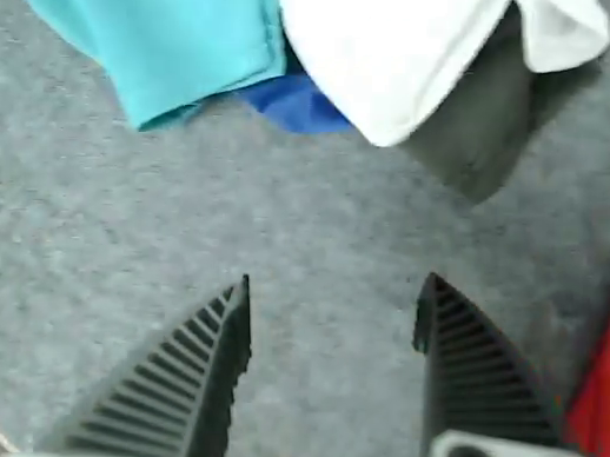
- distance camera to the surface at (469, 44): 137 mm
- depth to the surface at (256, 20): 170 mm
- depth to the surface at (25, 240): 205 mm
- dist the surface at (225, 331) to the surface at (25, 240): 134 mm
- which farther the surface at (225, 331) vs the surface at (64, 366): The surface at (64, 366)
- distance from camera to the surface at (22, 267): 207 mm
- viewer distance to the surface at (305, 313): 232 mm
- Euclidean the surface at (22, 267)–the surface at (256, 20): 131 mm
